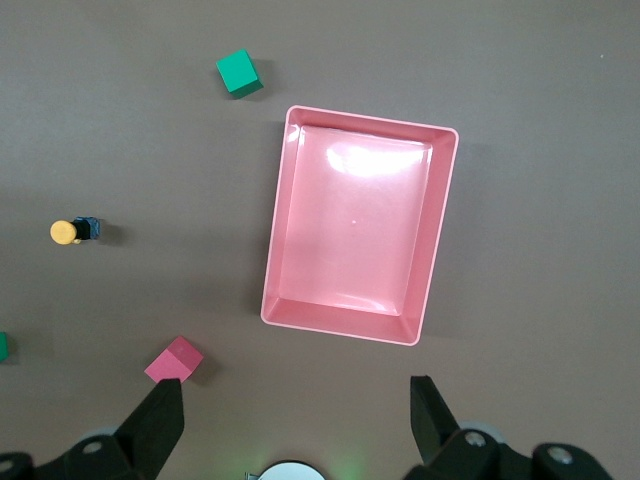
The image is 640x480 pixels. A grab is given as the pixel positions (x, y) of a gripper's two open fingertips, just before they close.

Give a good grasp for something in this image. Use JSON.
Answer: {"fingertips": [[222, 86], [262, 66]]}

